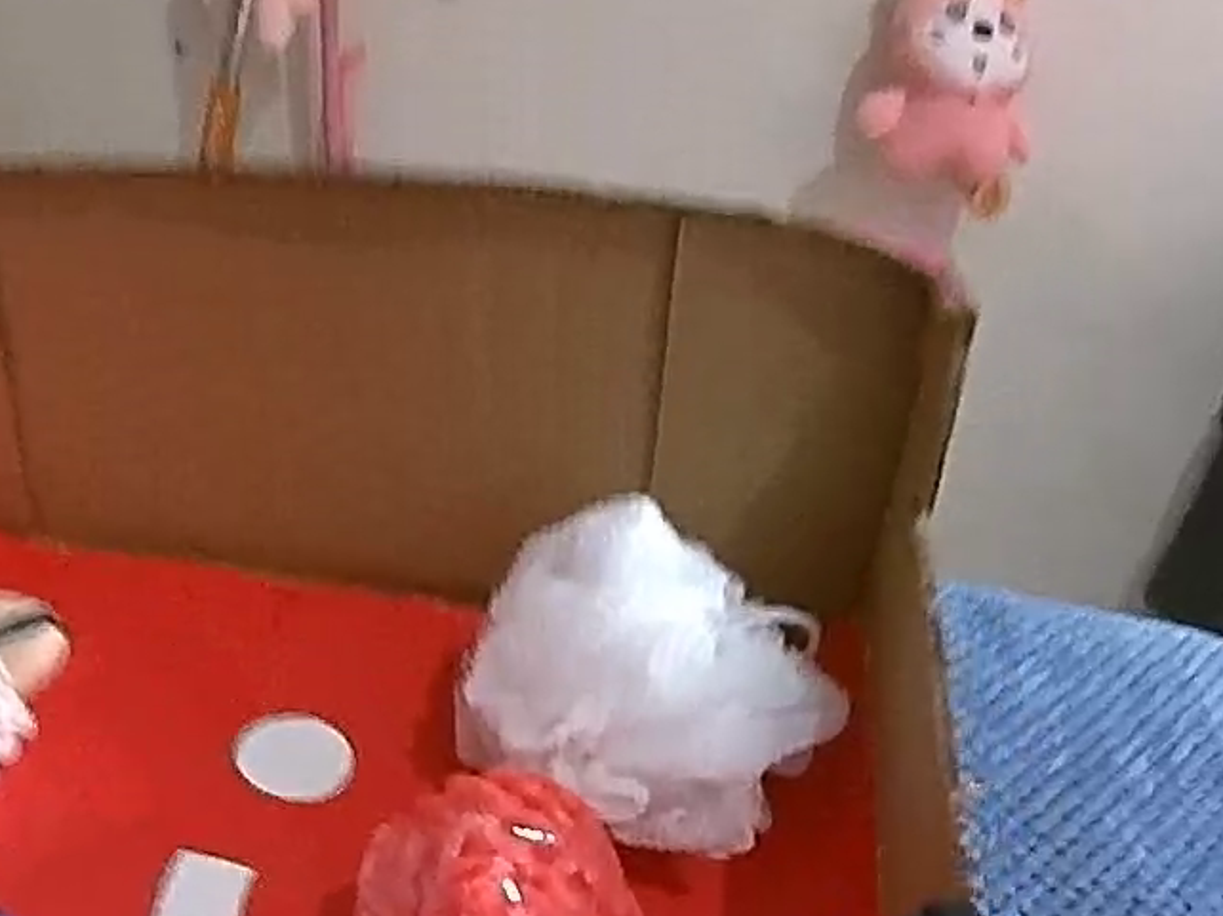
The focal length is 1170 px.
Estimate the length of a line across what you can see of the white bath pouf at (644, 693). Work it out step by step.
Actual span: about 8.1 cm
Edges: (499, 585), (763, 783)
Span in pixels = sqrt((763 - 499)^2 + (783 - 585)^2) = 330 px
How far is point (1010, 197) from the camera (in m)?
1.068
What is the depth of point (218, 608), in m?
0.363
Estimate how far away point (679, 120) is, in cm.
113.9
